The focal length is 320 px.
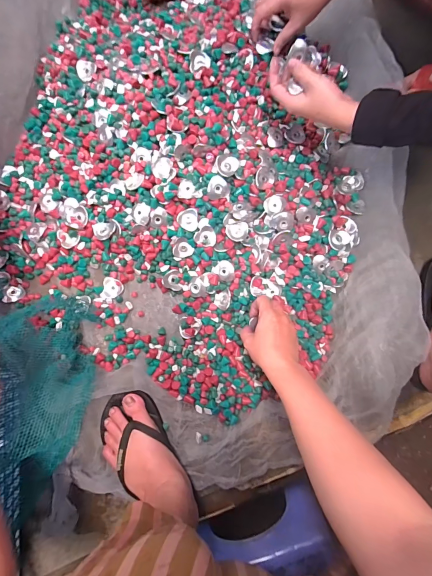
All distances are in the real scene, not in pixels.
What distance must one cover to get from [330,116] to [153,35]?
0.35 m

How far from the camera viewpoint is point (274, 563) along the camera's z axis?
1.486 feet

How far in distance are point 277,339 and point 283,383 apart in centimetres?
6.3

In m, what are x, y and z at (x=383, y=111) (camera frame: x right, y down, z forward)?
(0.218, -0.230, 0.421)

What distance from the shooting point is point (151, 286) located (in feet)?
1.83

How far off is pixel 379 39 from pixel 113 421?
2.470 feet

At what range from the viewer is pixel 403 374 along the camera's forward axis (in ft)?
1.55

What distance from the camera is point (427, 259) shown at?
573 millimetres

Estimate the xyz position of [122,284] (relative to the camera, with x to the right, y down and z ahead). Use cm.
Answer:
(-16.1, -0.6, 55.8)

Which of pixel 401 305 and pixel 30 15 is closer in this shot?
pixel 401 305

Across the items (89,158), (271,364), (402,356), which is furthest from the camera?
(89,158)

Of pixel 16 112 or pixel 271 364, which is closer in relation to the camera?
pixel 271 364

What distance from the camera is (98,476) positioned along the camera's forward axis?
0.50m

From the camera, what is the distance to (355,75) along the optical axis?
1.885ft

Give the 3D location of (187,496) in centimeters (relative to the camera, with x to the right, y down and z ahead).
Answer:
(-3.9, 28.7, 44.4)

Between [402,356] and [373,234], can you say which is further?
[373,234]

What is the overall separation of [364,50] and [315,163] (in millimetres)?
209

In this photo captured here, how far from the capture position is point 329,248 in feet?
1.79

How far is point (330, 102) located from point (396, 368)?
0.40 m

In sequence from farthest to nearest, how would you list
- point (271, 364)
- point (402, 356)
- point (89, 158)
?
1. point (89, 158)
2. point (402, 356)
3. point (271, 364)

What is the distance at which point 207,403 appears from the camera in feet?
1.70

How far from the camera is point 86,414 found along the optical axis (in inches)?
20.82

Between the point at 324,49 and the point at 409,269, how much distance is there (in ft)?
1.43
